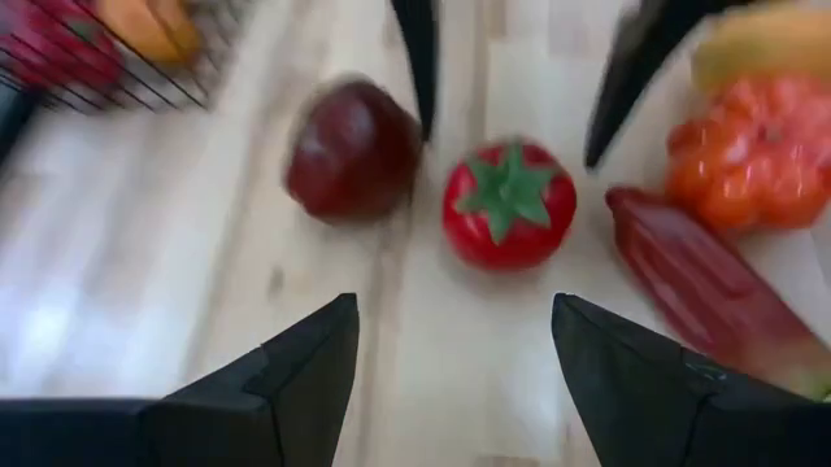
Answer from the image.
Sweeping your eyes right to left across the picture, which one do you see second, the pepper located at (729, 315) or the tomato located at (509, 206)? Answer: the tomato
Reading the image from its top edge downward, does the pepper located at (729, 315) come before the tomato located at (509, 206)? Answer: no
